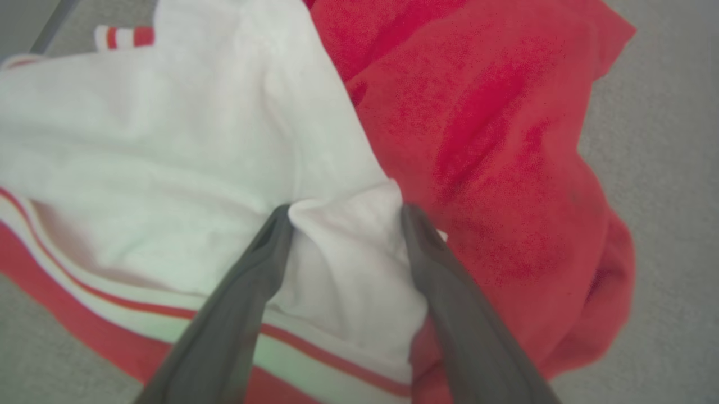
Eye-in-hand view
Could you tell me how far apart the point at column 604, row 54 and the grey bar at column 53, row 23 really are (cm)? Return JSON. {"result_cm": 27.4}
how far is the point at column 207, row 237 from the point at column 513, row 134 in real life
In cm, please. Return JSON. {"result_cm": 12.8}
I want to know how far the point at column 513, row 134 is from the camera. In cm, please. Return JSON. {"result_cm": 11.3}
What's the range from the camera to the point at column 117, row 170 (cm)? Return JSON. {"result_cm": 10.3}
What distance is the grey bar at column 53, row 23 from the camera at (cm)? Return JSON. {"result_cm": 12.3}
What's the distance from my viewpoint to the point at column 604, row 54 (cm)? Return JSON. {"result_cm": 13.5}
